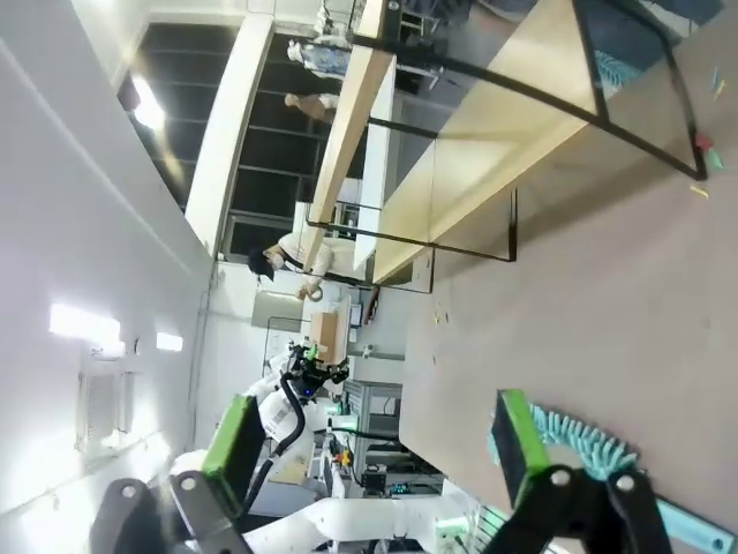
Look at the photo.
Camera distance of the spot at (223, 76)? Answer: ~5.873 m
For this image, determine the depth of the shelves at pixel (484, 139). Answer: ~0.485 m
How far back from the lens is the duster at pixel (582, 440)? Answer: ~0.441 m
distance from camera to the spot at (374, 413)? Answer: ~2.724 m
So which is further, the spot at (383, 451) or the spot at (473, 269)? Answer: the spot at (383, 451)
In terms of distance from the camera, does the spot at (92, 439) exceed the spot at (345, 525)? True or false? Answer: true
